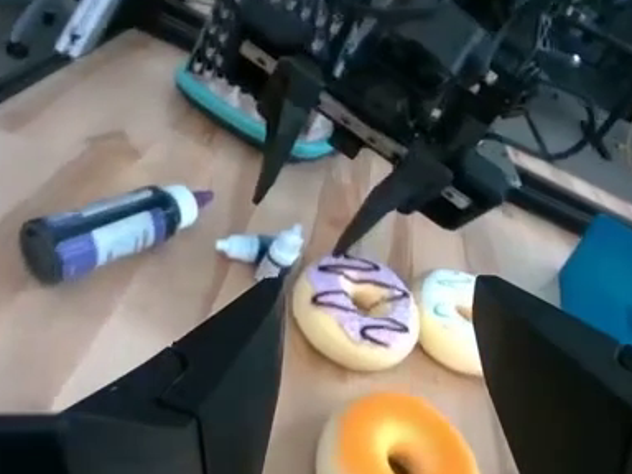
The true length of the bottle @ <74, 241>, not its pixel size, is 4 inches.
